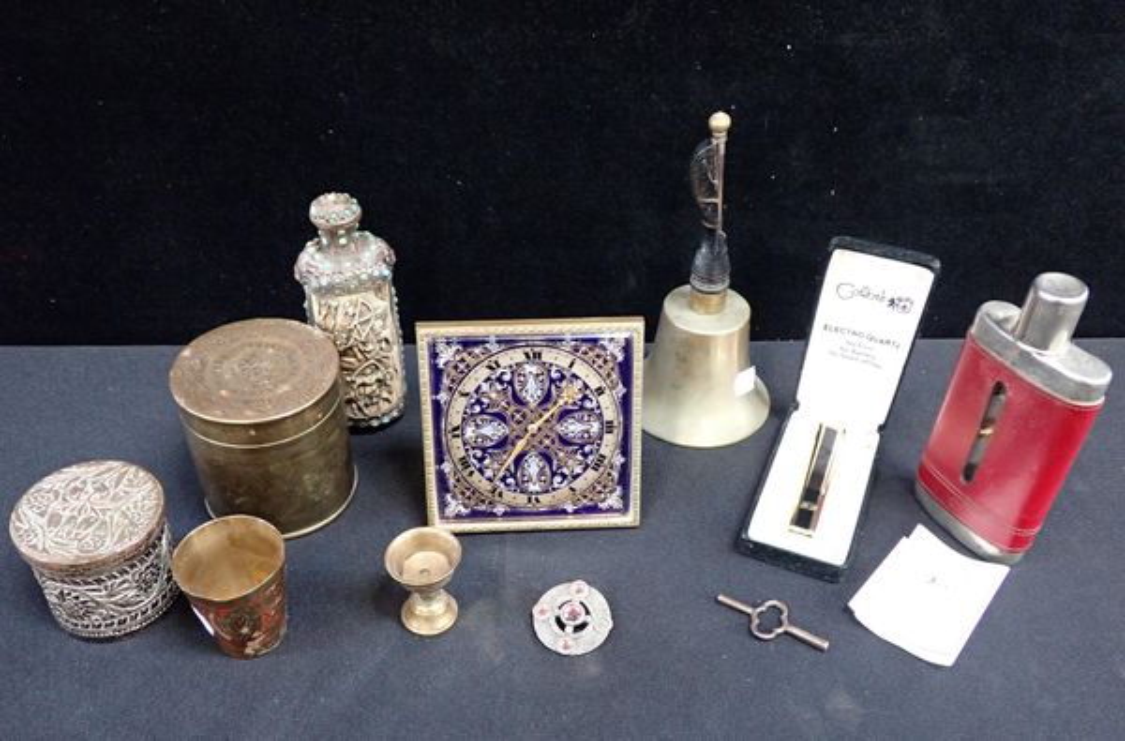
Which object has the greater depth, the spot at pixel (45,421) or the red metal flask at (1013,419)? the spot at pixel (45,421)
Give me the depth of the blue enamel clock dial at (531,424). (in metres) 0.953 m
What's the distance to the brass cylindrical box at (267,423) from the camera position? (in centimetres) 90.8 cm
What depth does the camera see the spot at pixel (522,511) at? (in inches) 38.3 in
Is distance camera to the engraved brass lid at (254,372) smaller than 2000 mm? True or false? true
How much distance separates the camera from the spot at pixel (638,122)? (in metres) 1.026 m
